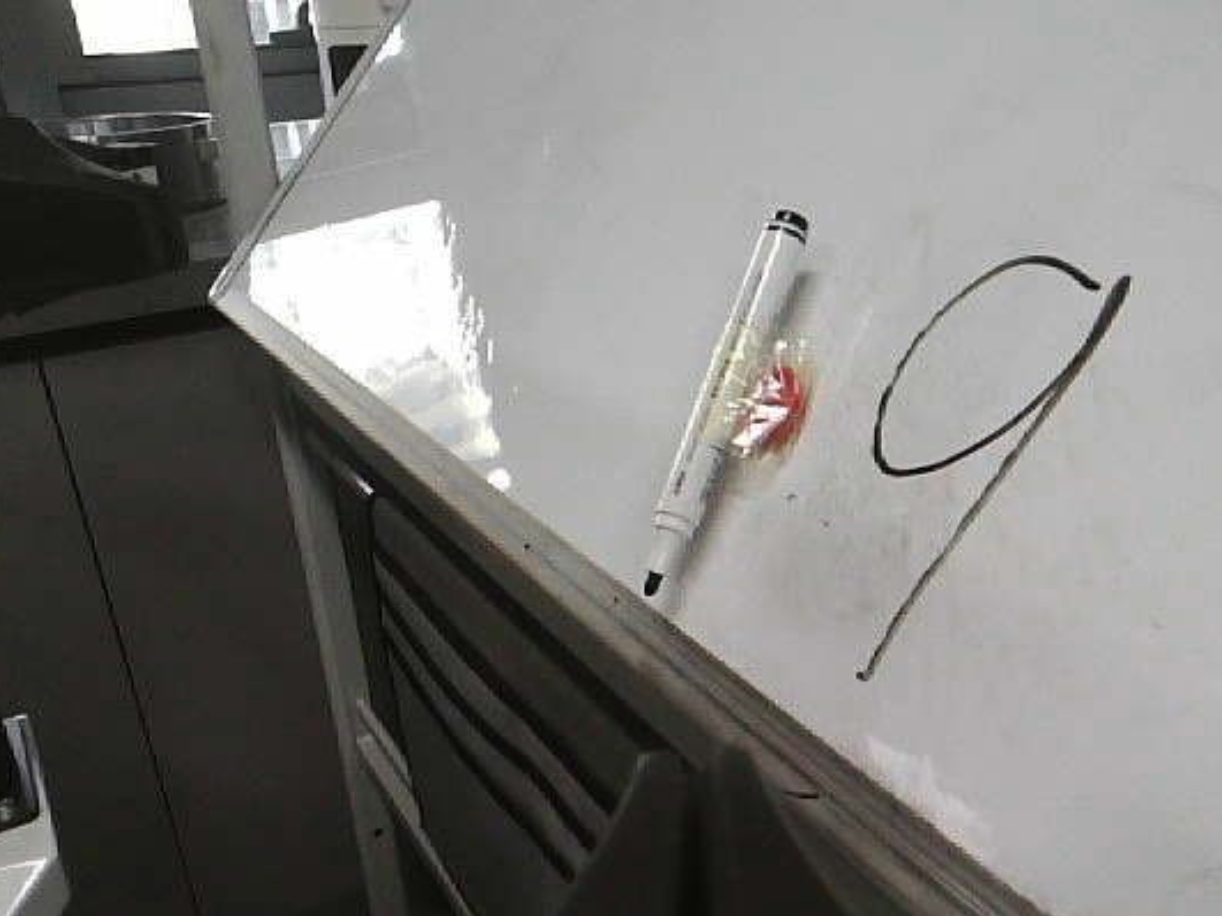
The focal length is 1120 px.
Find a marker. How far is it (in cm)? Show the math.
Location: (680, 512)
Edge pixels: (646, 594), (795, 212)
Apparent span = √((795 - 646)² + (594 - 212)²) = 410 px
Physical span ≈ 13.6 cm
Distance from the camera = focal length × physical span / apparent span = 1120 × 13.6 / 410 = 37.2 cm
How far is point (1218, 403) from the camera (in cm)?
27.4
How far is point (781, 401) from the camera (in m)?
0.375
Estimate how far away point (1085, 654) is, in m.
0.269
